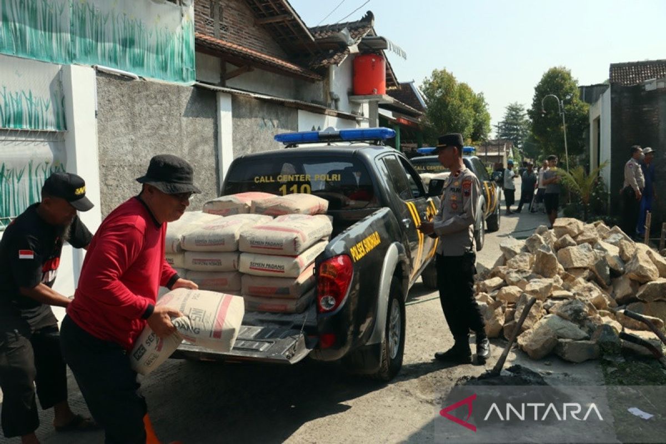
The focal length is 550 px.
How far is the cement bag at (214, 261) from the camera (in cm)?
388.1
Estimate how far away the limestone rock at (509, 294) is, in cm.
568.0
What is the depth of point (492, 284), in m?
6.30
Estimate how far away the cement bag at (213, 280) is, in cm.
390.0
